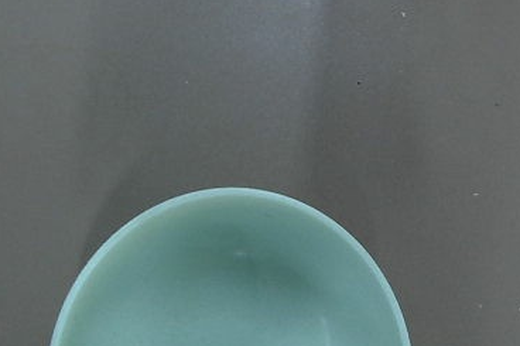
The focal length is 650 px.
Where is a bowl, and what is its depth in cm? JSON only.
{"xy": [232, 305], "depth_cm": 29.5}
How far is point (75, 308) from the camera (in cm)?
24.6
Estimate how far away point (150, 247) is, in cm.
26.9
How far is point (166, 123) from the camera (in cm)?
31.8
